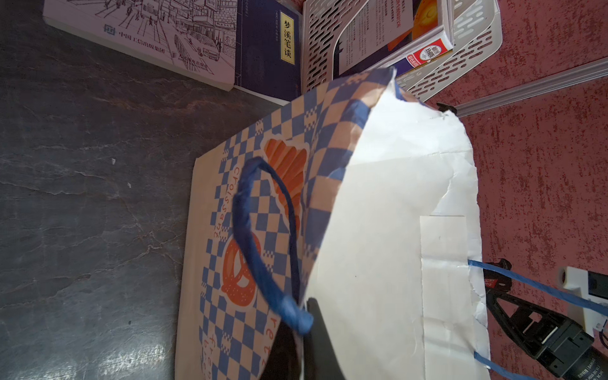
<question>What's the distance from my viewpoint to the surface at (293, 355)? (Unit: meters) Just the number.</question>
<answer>0.064</answer>
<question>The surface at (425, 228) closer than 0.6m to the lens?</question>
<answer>Yep.</answer>
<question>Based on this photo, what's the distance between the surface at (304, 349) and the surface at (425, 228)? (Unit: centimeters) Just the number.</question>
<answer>26.0</answer>
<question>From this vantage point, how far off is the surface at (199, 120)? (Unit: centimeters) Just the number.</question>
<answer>30.3</answer>
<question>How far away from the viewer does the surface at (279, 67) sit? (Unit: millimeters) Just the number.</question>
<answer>392</answer>
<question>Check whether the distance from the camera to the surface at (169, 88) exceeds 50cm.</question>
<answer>Nope.</answer>
